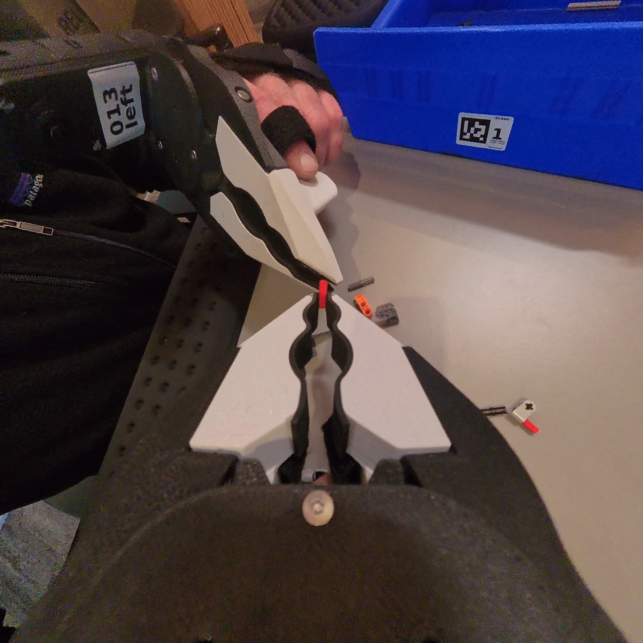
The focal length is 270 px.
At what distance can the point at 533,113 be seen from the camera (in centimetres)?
18.8

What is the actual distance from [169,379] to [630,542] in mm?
340

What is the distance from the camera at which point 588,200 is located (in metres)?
0.21

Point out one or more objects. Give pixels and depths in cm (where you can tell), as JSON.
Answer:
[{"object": "red pin", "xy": [323, 295]}, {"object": "blue bin", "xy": [452, 87], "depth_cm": 19.8}]

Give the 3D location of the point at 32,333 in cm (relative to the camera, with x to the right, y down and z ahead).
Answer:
(-21.9, 0.9, 20.4)

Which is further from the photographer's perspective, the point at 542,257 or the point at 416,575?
the point at 542,257

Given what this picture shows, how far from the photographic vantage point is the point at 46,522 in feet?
4.09

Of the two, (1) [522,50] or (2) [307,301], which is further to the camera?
(1) [522,50]

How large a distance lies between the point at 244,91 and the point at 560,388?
0.837 feet

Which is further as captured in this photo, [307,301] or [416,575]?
[307,301]

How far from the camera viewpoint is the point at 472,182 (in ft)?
0.80

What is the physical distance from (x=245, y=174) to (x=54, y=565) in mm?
1894

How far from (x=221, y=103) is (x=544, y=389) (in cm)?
25.5

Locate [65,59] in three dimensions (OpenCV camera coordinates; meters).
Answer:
(-0.117, -0.120, 0.123)

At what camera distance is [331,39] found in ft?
0.69

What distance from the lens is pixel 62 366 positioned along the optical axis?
0.22 meters

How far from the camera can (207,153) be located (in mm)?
157

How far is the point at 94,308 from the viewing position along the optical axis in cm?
23.7
